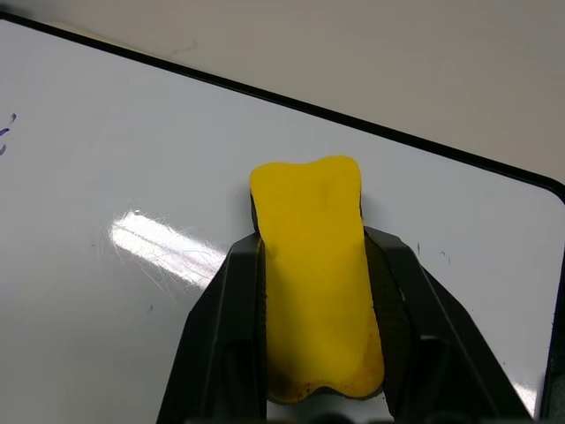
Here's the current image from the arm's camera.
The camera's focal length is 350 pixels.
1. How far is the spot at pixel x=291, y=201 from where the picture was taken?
10.0 cm
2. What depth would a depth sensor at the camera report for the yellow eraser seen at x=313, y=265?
9.2 cm
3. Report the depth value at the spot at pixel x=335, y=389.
8.1 cm
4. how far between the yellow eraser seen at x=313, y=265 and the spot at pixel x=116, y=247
7.5 cm
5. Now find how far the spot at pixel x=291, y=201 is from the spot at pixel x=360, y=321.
3.7 cm
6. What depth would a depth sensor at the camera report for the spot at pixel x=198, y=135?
14.1 cm
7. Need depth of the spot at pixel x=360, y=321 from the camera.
8.6 cm
